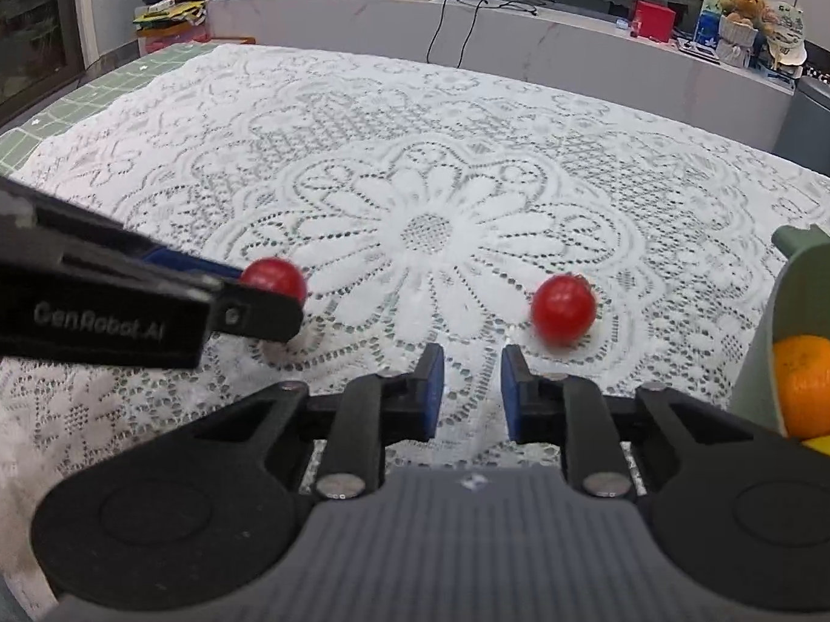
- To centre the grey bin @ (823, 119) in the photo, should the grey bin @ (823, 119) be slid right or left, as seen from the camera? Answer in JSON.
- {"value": "left"}
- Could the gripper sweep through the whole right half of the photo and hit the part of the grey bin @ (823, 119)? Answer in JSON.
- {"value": "yes"}
